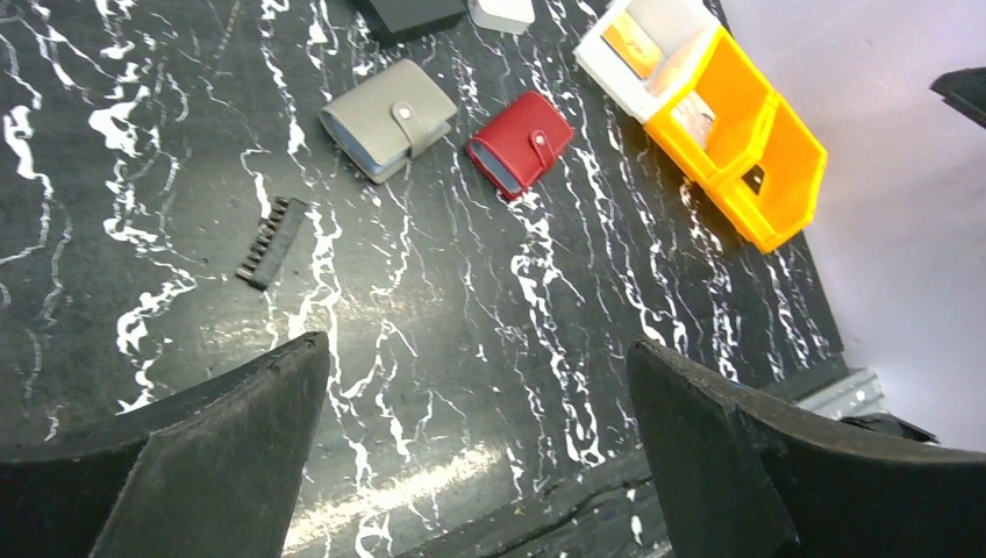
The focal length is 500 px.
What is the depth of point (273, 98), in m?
0.420
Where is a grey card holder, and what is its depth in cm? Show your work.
Position in the image: (385, 122)
Endpoints: (344, 152), (433, 82)
Size in pixels = √((433 − 344)² + (152 − 82)²) = 113 px
Physical size ≈ 10.6 cm
Distance from the camera = focal length × physical size / size in pixels = 500 × 10.6 / 113 = 46.9 cm
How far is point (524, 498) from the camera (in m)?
0.441
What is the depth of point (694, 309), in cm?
60.4
